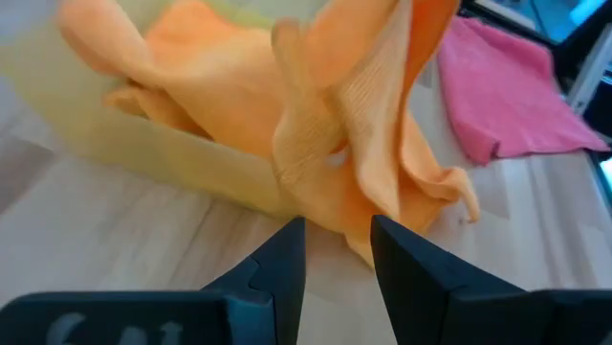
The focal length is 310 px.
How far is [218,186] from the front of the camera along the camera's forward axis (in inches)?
7.84

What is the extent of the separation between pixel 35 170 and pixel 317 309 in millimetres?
195

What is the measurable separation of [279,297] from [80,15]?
0.653 ft

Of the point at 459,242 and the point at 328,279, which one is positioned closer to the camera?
the point at 328,279

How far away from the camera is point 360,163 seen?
17.2cm

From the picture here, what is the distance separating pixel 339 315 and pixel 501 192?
221 millimetres

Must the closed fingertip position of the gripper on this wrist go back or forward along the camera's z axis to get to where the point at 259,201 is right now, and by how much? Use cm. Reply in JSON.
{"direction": "forward", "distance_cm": 9.5}

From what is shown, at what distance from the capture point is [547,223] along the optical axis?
0.305 metres

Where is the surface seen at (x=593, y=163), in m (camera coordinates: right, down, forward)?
(0.367, -0.016, 0.395)

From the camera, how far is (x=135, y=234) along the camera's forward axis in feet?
0.612

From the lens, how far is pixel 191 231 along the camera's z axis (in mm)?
197

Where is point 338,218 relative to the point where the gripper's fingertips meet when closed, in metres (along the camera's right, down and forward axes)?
(0.009, 0.009, 0.090)

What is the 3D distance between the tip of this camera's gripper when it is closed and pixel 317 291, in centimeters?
10.7

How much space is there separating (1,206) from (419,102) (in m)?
0.363

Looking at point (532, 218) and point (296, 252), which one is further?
point (532, 218)

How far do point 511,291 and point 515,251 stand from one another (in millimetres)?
265

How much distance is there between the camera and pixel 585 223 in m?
0.323

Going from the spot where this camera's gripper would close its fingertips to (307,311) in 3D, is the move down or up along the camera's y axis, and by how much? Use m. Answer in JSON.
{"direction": "down", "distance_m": 0.065}

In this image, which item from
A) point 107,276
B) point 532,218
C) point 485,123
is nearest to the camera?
point 107,276

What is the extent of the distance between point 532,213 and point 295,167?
0.891 feet

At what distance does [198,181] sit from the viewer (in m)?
0.200

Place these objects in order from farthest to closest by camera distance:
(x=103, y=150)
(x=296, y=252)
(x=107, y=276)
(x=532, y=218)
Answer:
(x=532, y=218)
(x=103, y=150)
(x=107, y=276)
(x=296, y=252)

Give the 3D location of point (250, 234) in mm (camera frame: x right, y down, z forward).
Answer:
(-40, 39, 208)

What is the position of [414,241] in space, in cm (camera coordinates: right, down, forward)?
(2.8, 1.8, 8.3)

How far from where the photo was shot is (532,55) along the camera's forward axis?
0.466 metres

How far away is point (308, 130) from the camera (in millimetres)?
160

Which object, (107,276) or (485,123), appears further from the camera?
(485,123)
